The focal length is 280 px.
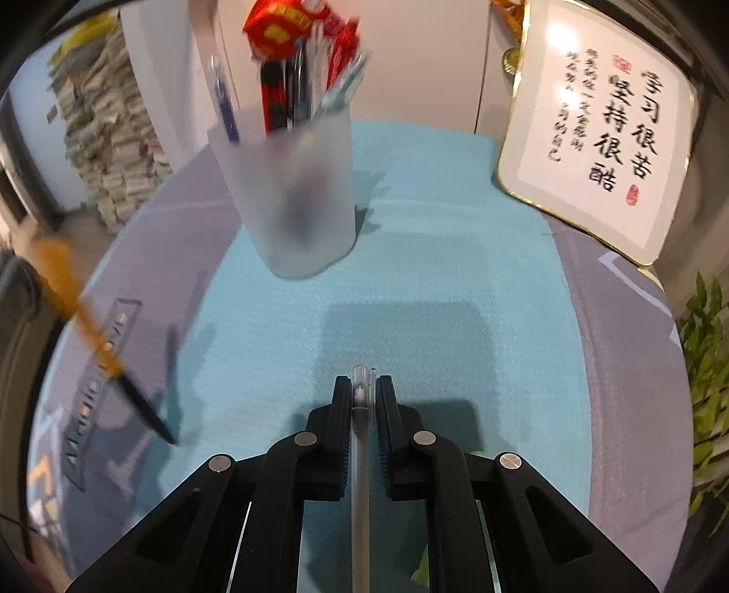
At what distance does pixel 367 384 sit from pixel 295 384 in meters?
0.04

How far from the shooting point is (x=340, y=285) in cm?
16.9

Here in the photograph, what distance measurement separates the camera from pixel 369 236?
19.1 cm

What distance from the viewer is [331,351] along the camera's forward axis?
146mm

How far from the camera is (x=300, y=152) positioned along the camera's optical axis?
0.11 metres

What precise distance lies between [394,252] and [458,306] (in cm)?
5.5

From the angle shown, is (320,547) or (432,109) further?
(432,109)

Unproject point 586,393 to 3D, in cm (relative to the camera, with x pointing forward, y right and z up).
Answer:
(12.2, 13.3, -4.8)

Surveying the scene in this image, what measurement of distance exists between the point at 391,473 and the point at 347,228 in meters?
0.14

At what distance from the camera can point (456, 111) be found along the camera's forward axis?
421mm

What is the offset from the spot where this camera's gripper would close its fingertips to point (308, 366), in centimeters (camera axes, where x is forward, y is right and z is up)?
(1.3, -2.9, 0.8)

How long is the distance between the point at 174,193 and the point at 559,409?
0.40 meters

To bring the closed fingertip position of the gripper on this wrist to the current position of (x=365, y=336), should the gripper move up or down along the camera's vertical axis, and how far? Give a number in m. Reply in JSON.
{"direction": "up", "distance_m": 0.023}

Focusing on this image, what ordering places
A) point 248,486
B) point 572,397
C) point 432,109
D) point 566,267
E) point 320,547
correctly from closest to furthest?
point 248,486, point 320,547, point 572,397, point 566,267, point 432,109

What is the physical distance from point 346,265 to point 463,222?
0.316ft

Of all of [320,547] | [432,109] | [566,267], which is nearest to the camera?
[320,547]

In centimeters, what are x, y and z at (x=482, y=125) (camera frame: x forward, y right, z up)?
(42.8, 23.7, 36.7)

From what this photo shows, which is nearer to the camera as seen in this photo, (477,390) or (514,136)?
(477,390)

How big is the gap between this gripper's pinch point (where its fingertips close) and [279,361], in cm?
4.9

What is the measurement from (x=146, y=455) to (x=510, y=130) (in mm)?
359

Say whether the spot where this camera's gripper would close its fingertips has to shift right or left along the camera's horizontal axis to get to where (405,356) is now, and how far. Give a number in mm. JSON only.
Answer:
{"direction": "right", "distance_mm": 21}

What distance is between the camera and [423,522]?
0.322ft

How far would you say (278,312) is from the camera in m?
0.16

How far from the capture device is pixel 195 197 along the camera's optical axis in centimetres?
23.8

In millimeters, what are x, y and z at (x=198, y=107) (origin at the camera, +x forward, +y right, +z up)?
(420, -363, 453)

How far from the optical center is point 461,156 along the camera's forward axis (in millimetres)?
254

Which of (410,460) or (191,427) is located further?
(191,427)
